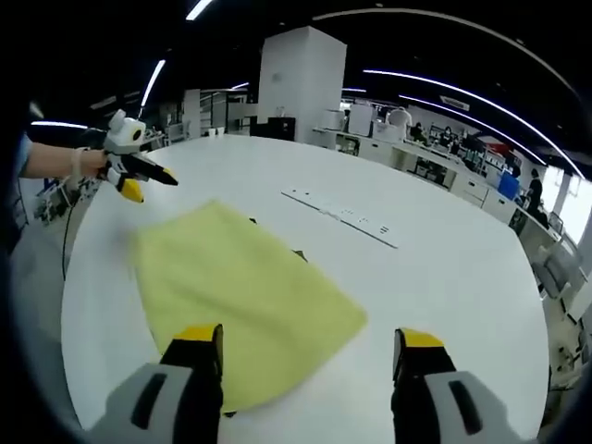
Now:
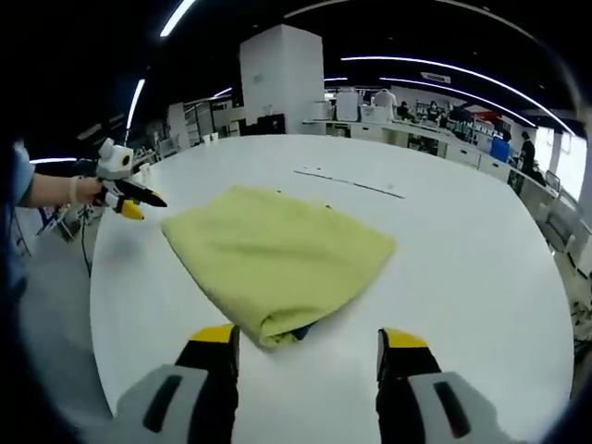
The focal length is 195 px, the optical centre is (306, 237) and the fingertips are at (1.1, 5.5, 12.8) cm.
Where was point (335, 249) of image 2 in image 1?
[290, 319]
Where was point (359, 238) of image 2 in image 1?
[324, 305]
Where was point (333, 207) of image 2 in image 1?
[305, 254]
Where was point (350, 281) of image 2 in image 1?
[302, 362]
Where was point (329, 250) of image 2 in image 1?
[284, 319]
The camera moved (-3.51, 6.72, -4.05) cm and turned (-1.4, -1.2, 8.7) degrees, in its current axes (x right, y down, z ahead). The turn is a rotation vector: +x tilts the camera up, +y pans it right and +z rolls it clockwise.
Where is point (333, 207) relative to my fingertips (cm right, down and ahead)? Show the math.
Match in image 1: (305, 254)
Lens distortion: small
Without the rotation = (305, 254) rotated by (1.4, 1.2, -8.7) degrees = (311, 249)
Parallax in y = 249 - 207 = 42 px
Pixels from centre = 249 - 237 = 12 px
Depth = (focal length * move down - pixels from centre * move ahead) / parallax = (195 * 6.72 - 12 * (-4.05)) / 42 = (1310.4 - (-48.6)) / 42 = 1359 / 42 = 32.4 cm
Right of the camera = (x - centre x) * depth / focal length = (333 - 306) * 32.4 / 195 = 4.5 cm
Down from the camera = (y - centre y) * depth / focal length = (207 - 237) * 32.4 / 195 = -5.0 cm
Offset = (right, down, depth) - fingertips = (4.5, -5.0, 32.4) - (1.1, 5.5, 12.8) = (3.4, -10.5, 19.6) cm
Is that point where the fingertips would close? no
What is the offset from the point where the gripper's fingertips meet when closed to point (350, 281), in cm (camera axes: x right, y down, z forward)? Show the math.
Match in image 1: (302, 362)
Lens distortion: too large to triangulate
Depth: about 19.3 cm
Right of the camera: about 4.5 cm
Down from the camera: about 4.5 cm
Offset = (right, down, depth) - fingertips = (4.5, 4.5, 19.3) - (1.1, 5.5, 12.8) = (3.4, -1.0, 6.5) cm
Is that point where the fingertips would close? no
